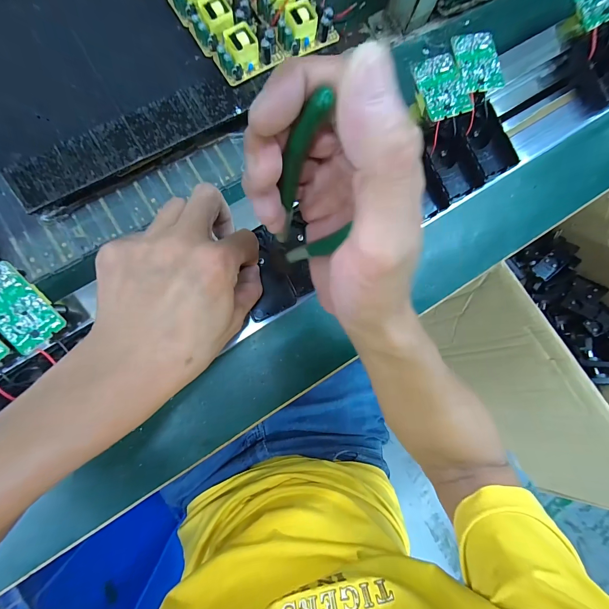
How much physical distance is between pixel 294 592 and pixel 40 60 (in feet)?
1.770

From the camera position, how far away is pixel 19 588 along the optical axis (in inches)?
12.04

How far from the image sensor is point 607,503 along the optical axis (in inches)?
18.32

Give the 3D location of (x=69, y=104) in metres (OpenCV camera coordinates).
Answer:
(-0.222, -0.189, 0.269)

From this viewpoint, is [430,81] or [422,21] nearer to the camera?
[430,81]

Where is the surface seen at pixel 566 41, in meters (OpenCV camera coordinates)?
(0.286, -0.287, 0.312)

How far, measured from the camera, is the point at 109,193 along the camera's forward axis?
0.989 feet

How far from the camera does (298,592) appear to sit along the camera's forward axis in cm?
24.8

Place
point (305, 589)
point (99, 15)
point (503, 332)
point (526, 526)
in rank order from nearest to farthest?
point (526, 526), point (305, 589), point (99, 15), point (503, 332)

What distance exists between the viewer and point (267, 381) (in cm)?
31.9

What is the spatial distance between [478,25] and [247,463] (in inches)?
26.76

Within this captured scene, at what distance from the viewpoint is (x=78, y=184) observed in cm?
26.5

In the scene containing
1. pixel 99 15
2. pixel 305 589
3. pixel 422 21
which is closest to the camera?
pixel 305 589

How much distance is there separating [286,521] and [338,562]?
0.072 metres

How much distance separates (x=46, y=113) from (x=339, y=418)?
1.706 feet

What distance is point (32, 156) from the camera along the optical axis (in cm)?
26.2

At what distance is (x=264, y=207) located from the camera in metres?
0.146

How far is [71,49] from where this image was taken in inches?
10.84

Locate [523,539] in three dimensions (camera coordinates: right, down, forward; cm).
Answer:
(15.6, 16.7, 20.4)

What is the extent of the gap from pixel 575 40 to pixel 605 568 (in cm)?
171.0

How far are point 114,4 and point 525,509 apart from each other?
0.582 m

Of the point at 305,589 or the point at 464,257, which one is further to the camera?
the point at 464,257

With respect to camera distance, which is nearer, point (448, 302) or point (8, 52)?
point (8, 52)
